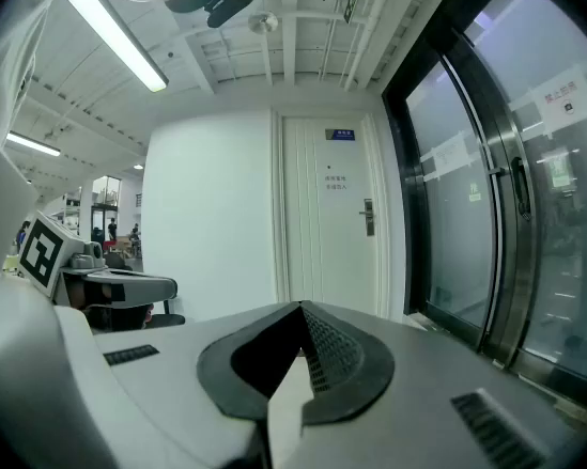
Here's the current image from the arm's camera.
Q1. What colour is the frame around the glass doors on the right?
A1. Black or dark grey

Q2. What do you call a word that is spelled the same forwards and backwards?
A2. A word that reads the same in both directions is called a palindrome.

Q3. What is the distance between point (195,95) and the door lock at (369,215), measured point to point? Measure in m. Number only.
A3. 2.27

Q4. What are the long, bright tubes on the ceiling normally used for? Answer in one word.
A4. Lighting

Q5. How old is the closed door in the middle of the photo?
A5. The photo doesn't show how old the door is.

